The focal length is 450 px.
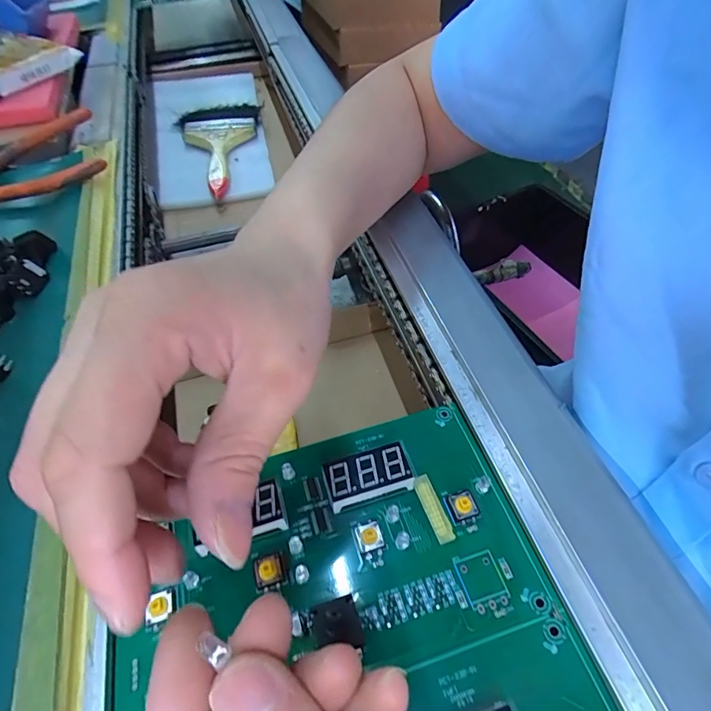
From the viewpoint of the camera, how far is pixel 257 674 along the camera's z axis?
107 mm

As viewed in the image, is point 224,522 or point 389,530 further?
point 389,530

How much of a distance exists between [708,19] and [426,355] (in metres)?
0.178

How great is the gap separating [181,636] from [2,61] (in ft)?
1.884

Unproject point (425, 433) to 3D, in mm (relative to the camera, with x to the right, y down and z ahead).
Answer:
(35, 39, 226)

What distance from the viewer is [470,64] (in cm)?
24.4

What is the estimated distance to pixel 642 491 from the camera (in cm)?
21.8

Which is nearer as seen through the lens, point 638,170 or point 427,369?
point 638,170

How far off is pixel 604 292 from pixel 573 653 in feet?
0.485

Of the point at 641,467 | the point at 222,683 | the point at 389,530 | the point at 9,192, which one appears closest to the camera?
the point at 222,683

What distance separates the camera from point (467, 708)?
0.158m

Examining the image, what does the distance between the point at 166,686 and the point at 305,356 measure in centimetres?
8.8

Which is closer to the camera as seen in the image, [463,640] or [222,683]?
[222,683]

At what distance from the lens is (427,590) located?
181 millimetres

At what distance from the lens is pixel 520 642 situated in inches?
6.69

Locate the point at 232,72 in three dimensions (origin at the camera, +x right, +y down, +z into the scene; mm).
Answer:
(-209, -483, 768)

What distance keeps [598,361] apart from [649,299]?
0.118ft

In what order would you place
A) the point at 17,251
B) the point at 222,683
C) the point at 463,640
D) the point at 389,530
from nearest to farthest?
the point at 222,683, the point at 463,640, the point at 389,530, the point at 17,251

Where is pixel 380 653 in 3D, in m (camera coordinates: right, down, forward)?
(0.009, 0.111, 0.168)

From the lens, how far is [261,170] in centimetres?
59.9

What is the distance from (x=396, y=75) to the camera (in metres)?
0.291

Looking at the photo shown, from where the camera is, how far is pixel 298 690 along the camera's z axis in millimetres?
107
